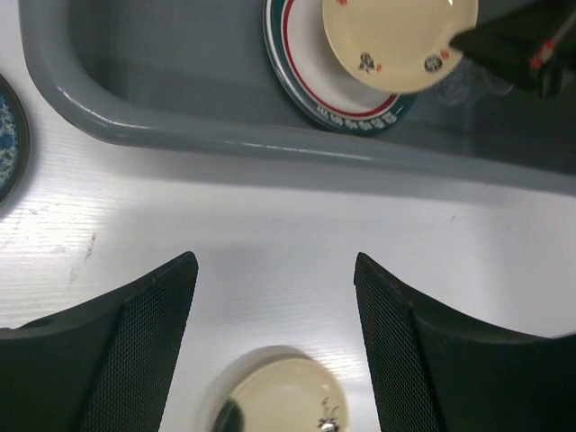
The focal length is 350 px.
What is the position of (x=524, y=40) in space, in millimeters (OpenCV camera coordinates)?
(201, -152, 297)

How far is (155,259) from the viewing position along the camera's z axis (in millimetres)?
313

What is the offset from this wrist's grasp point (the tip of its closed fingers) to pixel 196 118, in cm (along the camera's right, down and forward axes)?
(-4.4, -7.2, 4.4)

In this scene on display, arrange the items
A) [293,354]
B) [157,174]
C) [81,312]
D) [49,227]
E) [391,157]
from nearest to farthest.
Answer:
[81,312]
[391,157]
[49,227]
[157,174]
[293,354]

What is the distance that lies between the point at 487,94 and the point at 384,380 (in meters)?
0.48

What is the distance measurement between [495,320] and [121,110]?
0.55 meters

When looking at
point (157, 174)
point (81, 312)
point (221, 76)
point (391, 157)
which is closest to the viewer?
point (81, 312)

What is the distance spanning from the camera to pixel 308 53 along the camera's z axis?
36.4 centimetres

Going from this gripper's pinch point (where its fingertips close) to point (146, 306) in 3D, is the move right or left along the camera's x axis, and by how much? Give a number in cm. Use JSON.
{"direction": "left", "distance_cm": 3.2}

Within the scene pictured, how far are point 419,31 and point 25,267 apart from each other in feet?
1.33

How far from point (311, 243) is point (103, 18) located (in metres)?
0.27

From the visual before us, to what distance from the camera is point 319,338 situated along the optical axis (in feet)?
1.25

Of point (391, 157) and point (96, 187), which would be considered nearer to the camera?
point (391, 157)

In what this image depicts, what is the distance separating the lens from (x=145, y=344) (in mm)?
95

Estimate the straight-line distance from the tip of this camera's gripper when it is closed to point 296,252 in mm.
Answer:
225

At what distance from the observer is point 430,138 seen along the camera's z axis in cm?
45.4

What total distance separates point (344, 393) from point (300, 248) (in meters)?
0.17

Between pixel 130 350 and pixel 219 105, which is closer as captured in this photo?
pixel 130 350

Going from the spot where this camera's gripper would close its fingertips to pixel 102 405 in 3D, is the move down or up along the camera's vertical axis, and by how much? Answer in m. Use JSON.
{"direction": "down", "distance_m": 0.023}

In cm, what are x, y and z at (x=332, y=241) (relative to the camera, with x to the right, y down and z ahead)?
(4.9, 2.5, 39.3)

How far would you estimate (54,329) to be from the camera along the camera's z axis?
0.225ft

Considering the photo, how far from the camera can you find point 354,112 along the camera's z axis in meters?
0.38

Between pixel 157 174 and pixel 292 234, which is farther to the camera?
pixel 292 234

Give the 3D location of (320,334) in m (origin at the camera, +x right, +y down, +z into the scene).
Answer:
(0.036, 0.125, 0.383)

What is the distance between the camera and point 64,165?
0.28m

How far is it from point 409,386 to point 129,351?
67mm

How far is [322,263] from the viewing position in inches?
15.23
